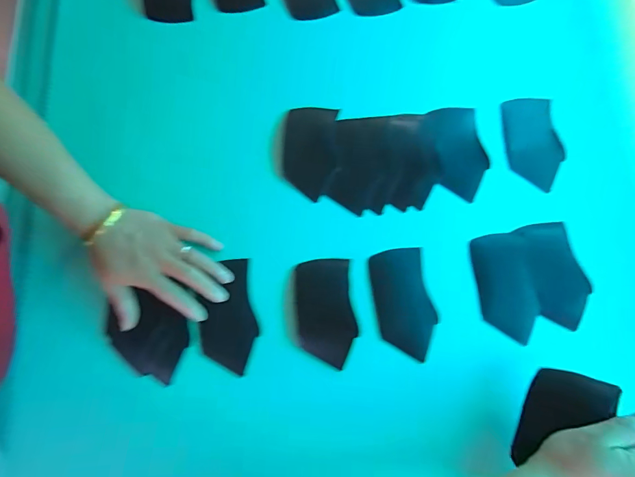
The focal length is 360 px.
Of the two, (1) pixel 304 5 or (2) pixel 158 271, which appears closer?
(2) pixel 158 271

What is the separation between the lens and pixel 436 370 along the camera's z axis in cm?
42.3

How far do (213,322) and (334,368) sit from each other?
0.15 metres

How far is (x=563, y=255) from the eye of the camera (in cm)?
45.6

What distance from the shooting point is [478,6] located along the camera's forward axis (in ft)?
1.78

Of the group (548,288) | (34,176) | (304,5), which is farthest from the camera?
(304,5)

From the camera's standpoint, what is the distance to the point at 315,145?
0.47 m

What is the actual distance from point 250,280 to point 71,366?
223 mm

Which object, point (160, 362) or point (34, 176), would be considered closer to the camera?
point (34, 176)

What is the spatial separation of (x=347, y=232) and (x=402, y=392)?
0.645 ft

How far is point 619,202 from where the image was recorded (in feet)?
1.85

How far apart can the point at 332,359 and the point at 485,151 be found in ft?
1.09

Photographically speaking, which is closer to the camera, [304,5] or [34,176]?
[34,176]

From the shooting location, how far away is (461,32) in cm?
55.1

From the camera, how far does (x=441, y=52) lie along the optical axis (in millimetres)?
559

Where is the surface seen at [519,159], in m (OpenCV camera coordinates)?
(0.270, -0.105, 0.487)

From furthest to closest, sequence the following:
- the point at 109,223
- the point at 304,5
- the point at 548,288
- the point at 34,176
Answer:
the point at 304,5 → the point at 548,288 → the point at 109,223 → the point at 34,176

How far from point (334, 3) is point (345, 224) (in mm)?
331

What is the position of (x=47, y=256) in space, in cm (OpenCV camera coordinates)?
(-31.1, 2.1, 42.0)

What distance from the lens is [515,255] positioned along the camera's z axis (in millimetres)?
455

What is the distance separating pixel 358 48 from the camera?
1.836ft

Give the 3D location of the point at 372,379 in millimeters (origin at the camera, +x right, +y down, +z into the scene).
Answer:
(63, 163, 422)

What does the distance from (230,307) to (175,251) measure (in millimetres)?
91
